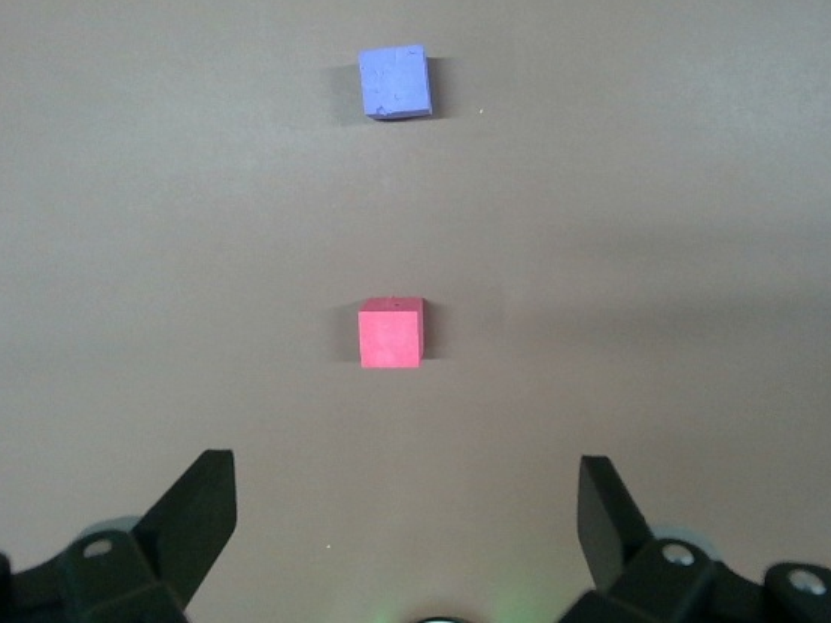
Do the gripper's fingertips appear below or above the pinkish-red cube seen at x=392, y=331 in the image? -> below
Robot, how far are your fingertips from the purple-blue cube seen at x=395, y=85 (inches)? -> 17.4 inches
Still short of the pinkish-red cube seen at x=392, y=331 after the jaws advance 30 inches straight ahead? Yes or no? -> no
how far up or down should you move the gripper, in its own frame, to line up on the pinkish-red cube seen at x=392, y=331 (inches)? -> 1.5 inches down
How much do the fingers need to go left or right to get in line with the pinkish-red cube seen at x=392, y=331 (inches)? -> 1.7 inches to the left
